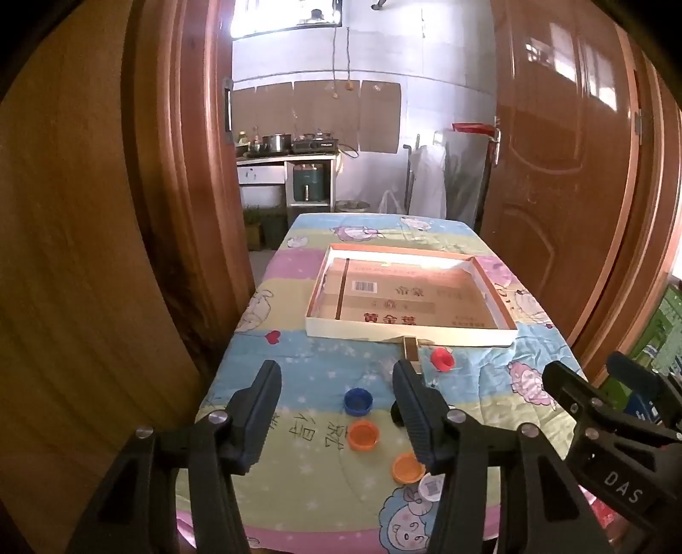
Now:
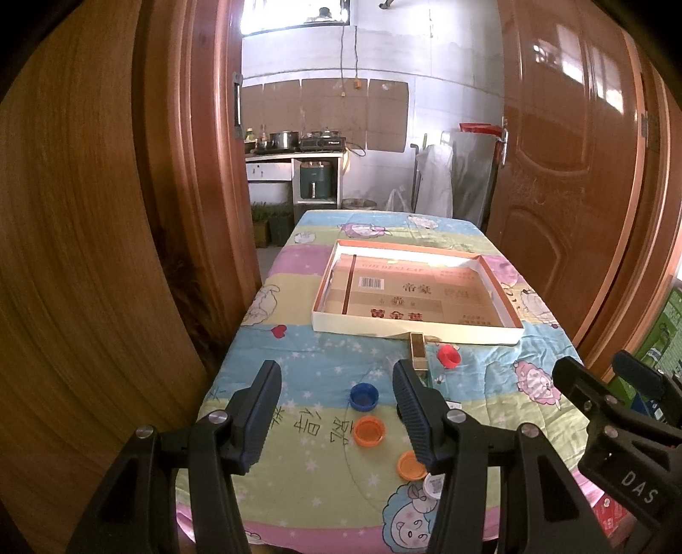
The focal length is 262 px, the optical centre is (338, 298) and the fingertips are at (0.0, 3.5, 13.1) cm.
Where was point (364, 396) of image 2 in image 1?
[358, 400]
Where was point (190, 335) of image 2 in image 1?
[184, 341]
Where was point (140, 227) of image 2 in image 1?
[130, 232]
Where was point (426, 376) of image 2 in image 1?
[420, 379]
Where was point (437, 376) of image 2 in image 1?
[430, 379]
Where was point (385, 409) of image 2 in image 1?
[379, 413]
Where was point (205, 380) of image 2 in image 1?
[199, 385]
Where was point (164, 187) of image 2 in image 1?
[154, 193]
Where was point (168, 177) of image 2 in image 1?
[158, 182]
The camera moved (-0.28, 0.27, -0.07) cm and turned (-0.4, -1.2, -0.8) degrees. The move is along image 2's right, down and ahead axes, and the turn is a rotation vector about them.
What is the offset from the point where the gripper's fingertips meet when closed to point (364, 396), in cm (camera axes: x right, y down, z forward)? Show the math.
Match in image 1: (358, 400)
Lens distortion: small
With the camera's turn undone = (358, 400) rotated by (0.4, 1.2, 0.8) degrees = (362, 398)
Disparity in x = 362 - 364 = -2 px, too small to triangulate
Estimated depth ≈ 26.4 cm
Right of the camera ≈ 2.8 cm
Down from the camera ≈ 10.4 cm
Offset = (right, down, depth) - fingertips = (2.8, 10.4, 26.4) - (0.0, 3.5, 13.1) = (2.8, 6.9, 13.3) cm
If I closed now, would that point be between the fingertips? no
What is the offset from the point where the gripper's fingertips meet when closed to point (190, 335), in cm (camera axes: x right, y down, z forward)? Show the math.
Match in image 1: (184, 341)
Lens distortion: too large to triangulate
Estimated depth ≈ 26.1 cm
Right of the camera ≈ -16.7 cm
Down from the camera ≈ 4.2 cm
Offset = (right, down, depth) - fingertips = (-16.7, 4.2, 26.1) - (0.0, 3.5, 13.1) = (-16.7, 0.7, 13.0) cm
If I closed now, would that point be between the fingertips? no
